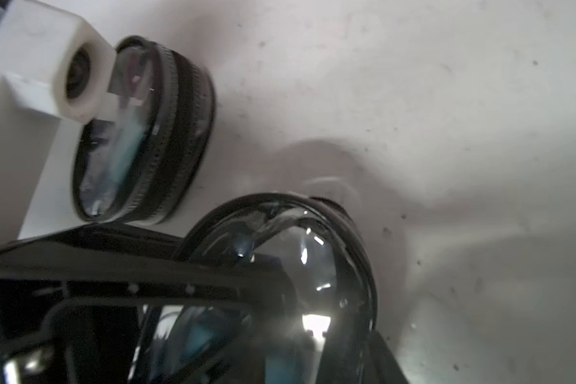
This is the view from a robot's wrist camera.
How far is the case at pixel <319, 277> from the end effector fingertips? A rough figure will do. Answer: ~2 cm
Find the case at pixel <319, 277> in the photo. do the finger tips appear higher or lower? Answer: lower
